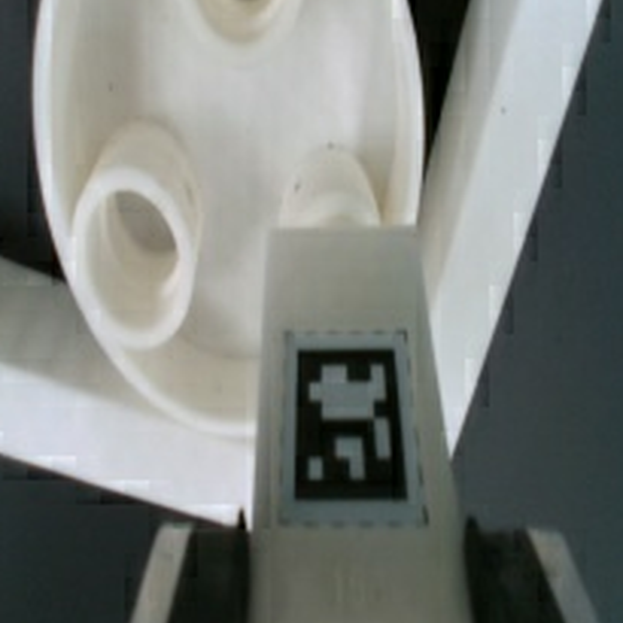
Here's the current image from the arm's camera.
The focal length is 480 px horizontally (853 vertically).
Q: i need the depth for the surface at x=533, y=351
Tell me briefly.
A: Roughly 0.187 m.
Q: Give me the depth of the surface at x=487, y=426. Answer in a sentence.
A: I'd estimate 0.197 m.
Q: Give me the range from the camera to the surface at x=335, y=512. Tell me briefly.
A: Looks like 0.075 m.
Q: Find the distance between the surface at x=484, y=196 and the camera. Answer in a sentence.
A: It's about 0.132 m away.
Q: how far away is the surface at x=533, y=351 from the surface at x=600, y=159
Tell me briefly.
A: Around 0.046 m, point to point.
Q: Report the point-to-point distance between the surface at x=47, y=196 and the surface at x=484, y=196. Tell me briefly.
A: Looks like 0.119 m.
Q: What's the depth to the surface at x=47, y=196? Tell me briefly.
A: Roughly 0.132 m from the viewpoint.
